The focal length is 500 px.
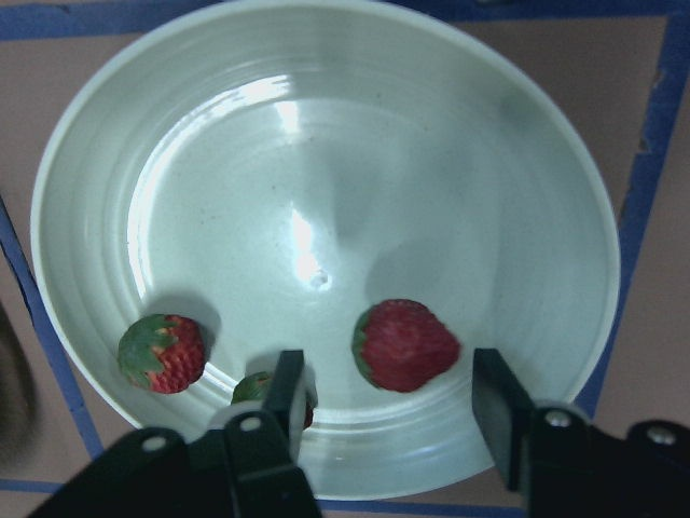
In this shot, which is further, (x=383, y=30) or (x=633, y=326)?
(x=633, y=326)

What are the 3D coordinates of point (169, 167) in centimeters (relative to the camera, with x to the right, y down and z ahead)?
(-6.1, -3.0, 16.8)

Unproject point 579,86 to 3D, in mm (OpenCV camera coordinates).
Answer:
(70, -53, 155)

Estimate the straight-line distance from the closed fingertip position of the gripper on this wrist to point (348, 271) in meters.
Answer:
0.045

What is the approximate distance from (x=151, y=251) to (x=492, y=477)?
190 mm

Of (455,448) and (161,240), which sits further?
(455,448)

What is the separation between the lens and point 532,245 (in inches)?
6.68

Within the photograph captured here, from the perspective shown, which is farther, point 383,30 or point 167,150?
point 167,150

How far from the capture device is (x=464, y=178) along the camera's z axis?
16.3cm

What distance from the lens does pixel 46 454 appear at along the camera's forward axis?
0.874ft

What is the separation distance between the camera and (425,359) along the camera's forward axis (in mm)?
171

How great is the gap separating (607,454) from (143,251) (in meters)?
0.159

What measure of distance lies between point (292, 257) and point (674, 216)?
0.134 meters

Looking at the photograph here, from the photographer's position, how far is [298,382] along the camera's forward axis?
0.137 metres

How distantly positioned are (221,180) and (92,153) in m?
0.040

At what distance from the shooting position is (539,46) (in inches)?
5.93

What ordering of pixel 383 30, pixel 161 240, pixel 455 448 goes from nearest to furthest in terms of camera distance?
pixel 383 30 < pixel 161 240 < pixel 455 448

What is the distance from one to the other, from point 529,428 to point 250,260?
0.115 meters

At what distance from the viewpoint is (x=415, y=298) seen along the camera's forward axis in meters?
0.189

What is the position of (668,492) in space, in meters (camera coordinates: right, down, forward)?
(0.058, 0.044, 0.093)

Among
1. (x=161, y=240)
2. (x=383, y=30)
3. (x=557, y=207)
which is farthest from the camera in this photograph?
(x=161, y=240)

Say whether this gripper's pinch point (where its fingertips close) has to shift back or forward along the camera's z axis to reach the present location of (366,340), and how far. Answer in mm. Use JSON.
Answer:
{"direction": "forward", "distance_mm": 19}

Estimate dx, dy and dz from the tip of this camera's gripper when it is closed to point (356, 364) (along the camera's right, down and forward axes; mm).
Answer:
(-10, 1, 29)

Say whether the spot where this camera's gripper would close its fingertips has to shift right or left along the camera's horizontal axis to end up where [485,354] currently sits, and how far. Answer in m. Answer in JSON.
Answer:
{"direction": "right", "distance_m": 0.027}

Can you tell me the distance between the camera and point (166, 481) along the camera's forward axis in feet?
0.321

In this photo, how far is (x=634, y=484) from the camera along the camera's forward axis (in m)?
0.093

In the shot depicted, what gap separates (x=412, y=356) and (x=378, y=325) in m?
0.016
